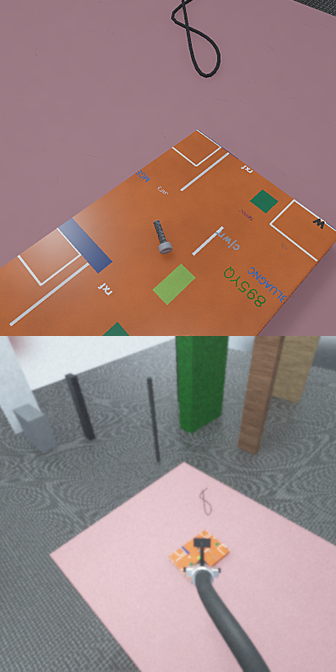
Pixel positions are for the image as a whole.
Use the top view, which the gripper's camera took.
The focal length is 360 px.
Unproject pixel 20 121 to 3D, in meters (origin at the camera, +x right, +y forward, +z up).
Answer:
(-0.148, 0.373, 0.047)

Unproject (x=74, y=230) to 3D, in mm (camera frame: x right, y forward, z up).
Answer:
(-70, 270, -47)

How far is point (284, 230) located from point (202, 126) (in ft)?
0.474

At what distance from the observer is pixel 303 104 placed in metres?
0.387

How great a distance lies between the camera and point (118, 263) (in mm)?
253

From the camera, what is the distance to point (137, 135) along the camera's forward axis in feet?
1.180

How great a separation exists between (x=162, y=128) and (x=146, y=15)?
0.220 m

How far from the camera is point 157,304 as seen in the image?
0.234m

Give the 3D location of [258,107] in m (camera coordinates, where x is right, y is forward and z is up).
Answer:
(0.097, 0.384, 0.065)

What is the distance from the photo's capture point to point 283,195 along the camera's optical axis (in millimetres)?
288

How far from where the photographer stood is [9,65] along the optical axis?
0.431m

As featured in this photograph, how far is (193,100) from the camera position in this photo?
1.287 feet

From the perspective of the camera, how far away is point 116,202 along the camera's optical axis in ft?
0.936

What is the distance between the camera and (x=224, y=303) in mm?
234
